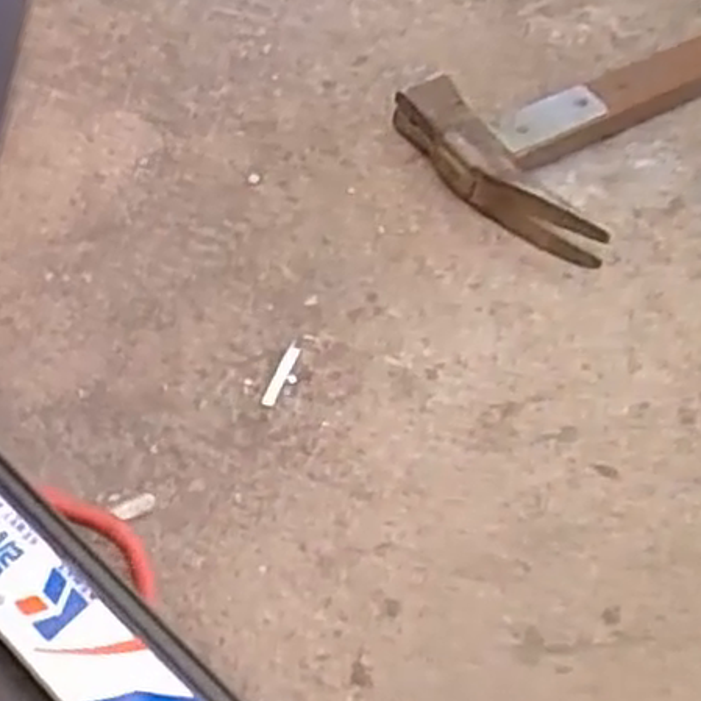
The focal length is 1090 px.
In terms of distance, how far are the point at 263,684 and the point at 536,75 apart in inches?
15.35

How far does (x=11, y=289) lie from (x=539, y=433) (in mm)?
272

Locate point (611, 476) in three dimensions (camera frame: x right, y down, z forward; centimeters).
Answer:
(11.4, 5.5, 49.7)

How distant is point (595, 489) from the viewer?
19.46 inches

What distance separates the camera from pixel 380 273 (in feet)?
1.831

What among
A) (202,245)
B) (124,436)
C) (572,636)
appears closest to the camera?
(572,636)

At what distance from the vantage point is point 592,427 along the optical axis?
1.679ft

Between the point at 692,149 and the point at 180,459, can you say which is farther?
the point at 692,149

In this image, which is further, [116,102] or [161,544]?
[116,102]

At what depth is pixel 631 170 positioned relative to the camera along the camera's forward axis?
601mm

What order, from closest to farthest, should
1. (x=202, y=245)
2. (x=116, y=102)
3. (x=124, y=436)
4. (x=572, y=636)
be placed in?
(x=572, y=636) < (x=124, y=436) < (x=202, y=245) < (x=116, y=102)

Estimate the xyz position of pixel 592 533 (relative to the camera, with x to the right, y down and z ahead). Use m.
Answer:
(0.102, 0.077, 0.483)

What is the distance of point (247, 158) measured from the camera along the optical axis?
0.609m

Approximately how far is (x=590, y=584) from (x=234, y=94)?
348mm

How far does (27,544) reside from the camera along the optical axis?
0.358 m

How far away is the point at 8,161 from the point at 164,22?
143 mm

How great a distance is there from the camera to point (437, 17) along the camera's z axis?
26.61 inches

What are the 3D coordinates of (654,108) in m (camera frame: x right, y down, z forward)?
(0.166, -0.133, 0.607)

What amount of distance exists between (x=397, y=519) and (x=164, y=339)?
5.78 inches

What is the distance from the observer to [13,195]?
1.952 feet

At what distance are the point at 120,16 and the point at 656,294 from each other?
0.374m

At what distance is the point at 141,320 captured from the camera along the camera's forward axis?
1.782 feet

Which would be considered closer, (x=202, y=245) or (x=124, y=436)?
(x=124, y=436)
